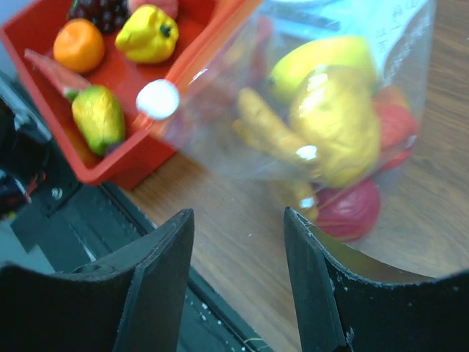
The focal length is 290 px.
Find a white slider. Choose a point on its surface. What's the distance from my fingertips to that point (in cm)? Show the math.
Where the fingertips would meet: at (237, 215), depth ≈ 14.9 cm
White slider: at (158, 99), depth ≈ 12.7 cm
Ahead = object depth - fingertip depth = 12.7 - 14.9 = -2.2 cm
Right of the fingertips ≈ -3.5 cm
Down from the fingertips ≈ -5.4 cm
Total distance = sqrt(ahead^2 + right^2 + down^2) = sqrt((-2.2)^2 + (-3.5)^2 + (-5.4)^2) = 6.8 cm
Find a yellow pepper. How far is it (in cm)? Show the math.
Position in the image: (147, 38)
Opposite edges: (130, 59), (167, 16)
Apparent size = sqrt((167 - 130)^2 + (59 - 16)^2) = 57 px
Actual size ≈ 8.9 cm
Depth = focal length * actual size / apparent size = 290 * 8.9 / 57 = 45.3 cm
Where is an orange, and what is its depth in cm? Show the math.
Position in the image: (78, 44)
Opposite edges: (65, 67), (94, 26)
Apparent size = sqrt((94 - 65)^2 + (67 - 26)^2) = 50 px
Actual size ≈ 8.5 cm
Depth = focal length * actual size / apparent size = 290 * 8.5 / 50 = 49.3 cm
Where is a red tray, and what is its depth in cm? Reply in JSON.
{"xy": [33, 29], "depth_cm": 53.2}
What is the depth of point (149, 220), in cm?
36.7
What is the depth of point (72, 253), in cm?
37.1
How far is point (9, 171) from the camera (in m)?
0.402
